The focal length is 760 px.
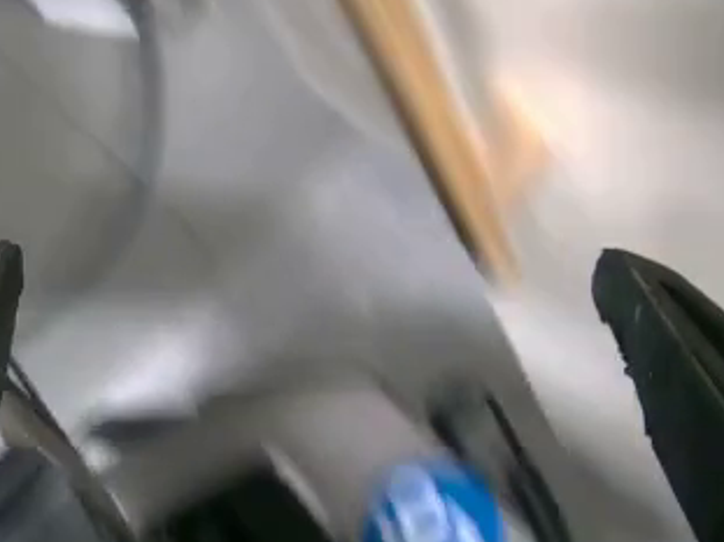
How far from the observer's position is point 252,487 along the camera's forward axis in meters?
0.658

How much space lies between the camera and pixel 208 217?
0.872 m

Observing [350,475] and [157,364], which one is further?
[157,364]

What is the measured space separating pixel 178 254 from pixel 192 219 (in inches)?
1.83

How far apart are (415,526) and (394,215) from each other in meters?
0.386

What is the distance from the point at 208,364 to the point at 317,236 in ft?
0.672

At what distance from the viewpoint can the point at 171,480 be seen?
70.2 cm

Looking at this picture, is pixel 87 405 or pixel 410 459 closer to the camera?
pixel 410 459

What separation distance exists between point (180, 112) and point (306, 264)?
0.237 metres

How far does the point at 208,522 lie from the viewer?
0.663 m

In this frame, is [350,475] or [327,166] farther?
[327,166]

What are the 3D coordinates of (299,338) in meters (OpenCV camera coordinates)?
(-0.073, 0.078, 0.876)

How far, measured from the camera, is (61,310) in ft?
2.675

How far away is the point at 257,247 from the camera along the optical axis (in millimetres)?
936

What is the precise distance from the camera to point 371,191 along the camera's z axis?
897mm

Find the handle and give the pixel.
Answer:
(413, 80)

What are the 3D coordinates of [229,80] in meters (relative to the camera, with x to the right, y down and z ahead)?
(-0.138, -0.198, 0.786)

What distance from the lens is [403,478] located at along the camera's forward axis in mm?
606
